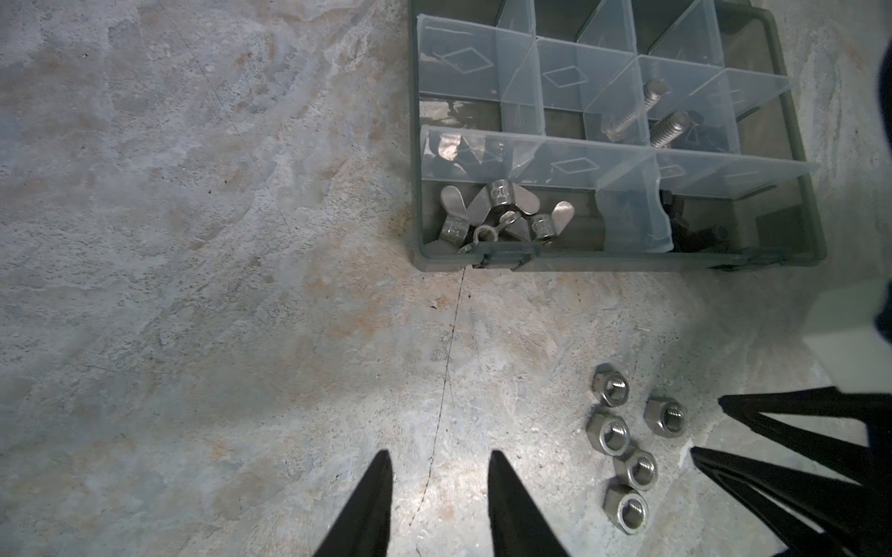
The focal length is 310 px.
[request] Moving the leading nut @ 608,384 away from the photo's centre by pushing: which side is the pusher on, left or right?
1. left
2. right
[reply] 1
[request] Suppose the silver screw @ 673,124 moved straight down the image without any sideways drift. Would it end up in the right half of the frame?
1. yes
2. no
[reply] 1
